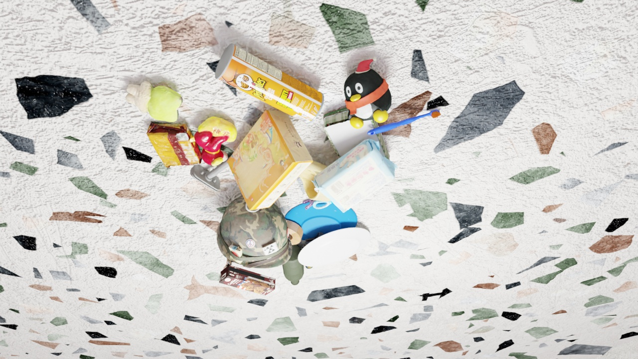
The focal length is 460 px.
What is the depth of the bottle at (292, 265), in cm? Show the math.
Edge pixels: (292, 245), (297, 283)
Real size across the line of sight ≈ 13.0 cm
Size in the image = √((297 − 292)² + (283 − 245)²) = 38 px
Distance from the camera = focal length × real size / size in the image = 460 × 13.0 / 38 = 157.4 cm
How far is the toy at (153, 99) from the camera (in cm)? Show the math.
Edge pixels: (126, 88), (181, 102)
Real size across the line of sight ≈ 12.1 cm
Size in the image = √((181 − 126)² + (102 − 88)²) = 57 px
Distance from the camera = focal length × real size / size in the image = 460 × 12.1 / 57 = 97.6 cm
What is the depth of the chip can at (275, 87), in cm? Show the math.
Edge pixels: (220, 58), (320, 109)
Real size across the line of sight ≈ 22.9 cm
Size in the image = √((320 − 220)² + (109 − 58)²) = 112 px
Distance from the camera = focal length × real size / size in the image = 460 × 22.9 / 112 = 94.1 cm
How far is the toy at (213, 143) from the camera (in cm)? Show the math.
Edge pixels: (223, 118), (205, 162)
Real size across the line of sight ≈ 11.1 cm
Size in the image = √((223 − 205)² + (162 − 118)²) = 48 px
Distance from the camera = focal length × real size / size in the image = 460 × 11.1 / 48 = 106.4 cm
